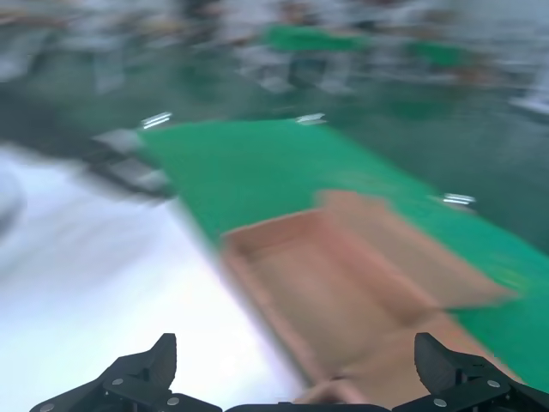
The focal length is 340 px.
Give the pixel coordinates of a bare open brown box. [326, 283]
The point at [461, 142] is how far from the point at [403, 124]? Give it in feet. 2.0 ft.
